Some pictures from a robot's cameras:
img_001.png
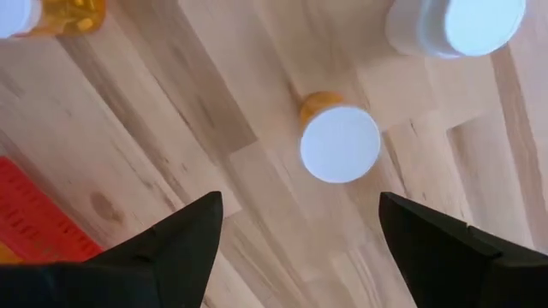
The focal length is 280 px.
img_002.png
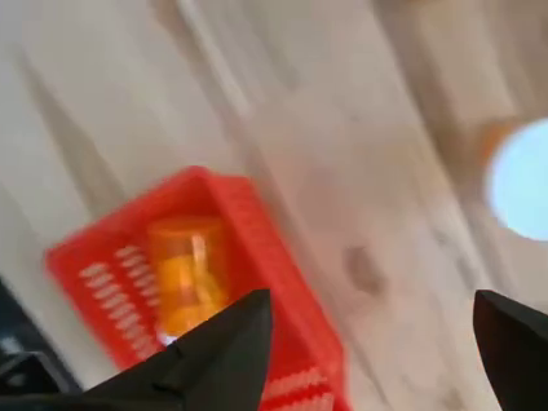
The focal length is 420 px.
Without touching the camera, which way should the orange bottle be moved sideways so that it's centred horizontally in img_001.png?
Right.
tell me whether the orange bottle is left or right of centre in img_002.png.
Left.
